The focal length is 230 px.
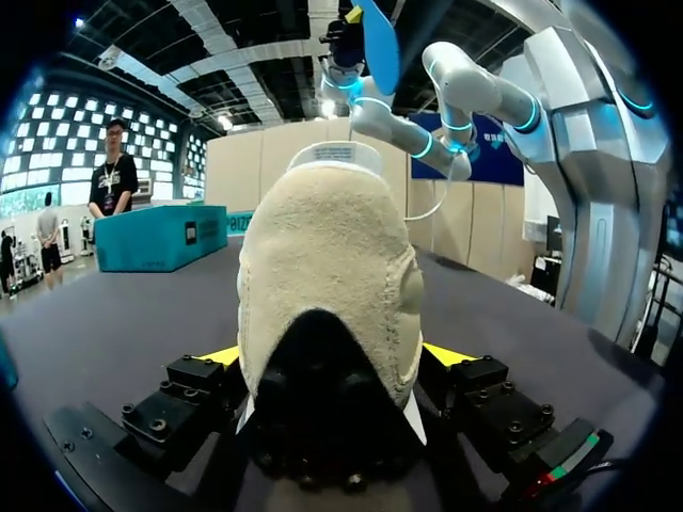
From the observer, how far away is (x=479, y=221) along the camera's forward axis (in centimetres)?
214.0

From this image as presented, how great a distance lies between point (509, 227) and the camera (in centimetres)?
209.6

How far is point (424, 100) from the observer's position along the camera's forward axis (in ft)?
16.846

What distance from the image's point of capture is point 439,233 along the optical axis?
221.0 centimetres

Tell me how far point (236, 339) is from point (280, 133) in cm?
254.7

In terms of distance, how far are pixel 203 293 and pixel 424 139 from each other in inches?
23.47

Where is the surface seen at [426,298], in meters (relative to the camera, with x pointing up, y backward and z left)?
(-0.049, -0.284, -0.116)

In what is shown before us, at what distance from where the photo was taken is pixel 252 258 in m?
0.062

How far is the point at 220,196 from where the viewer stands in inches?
93.65

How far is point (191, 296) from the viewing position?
268 millimetres

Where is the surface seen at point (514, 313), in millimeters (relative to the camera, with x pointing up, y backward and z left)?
(-65, -215, -220)

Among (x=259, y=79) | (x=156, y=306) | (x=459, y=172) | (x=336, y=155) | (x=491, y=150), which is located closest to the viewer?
(x=336, y=155)

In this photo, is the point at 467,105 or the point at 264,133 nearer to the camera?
the point at 467,105

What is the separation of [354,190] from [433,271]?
0.396 metres

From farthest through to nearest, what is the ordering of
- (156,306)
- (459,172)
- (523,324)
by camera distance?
(459,172), (156,306), (523,324)

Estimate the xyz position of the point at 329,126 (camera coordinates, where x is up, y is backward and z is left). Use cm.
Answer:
(141.7, -206.9, 10.7)

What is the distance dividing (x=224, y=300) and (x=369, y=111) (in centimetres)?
50.6

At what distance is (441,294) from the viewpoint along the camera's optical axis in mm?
290

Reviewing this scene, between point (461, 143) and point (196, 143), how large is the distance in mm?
8047

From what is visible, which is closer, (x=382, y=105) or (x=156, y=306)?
(x=156, y=306)

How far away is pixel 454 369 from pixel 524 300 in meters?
0.294

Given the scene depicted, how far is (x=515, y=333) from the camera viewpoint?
172 millimetres

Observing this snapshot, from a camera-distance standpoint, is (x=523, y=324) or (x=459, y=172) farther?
(x=459, y=172)
